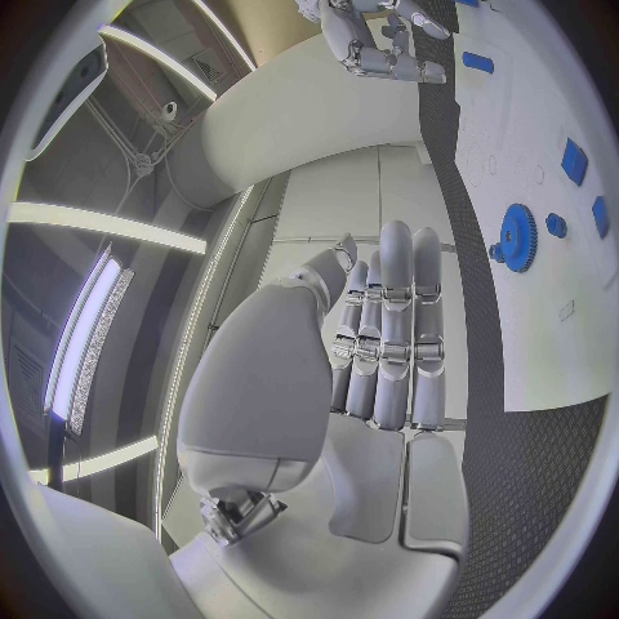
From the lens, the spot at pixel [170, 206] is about 127.6cm away.
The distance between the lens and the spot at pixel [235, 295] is 164.2cm.
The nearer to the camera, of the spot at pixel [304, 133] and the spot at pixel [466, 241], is the spot at pixel [466, 241].
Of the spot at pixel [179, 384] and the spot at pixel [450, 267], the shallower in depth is the spot at pixel [450, 267].
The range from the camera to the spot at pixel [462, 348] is 78.8cm.
